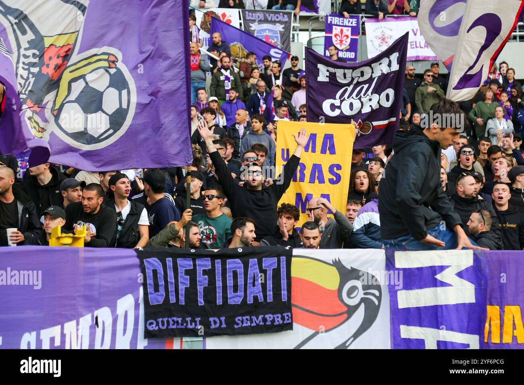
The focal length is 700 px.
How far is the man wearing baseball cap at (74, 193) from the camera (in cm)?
808.6
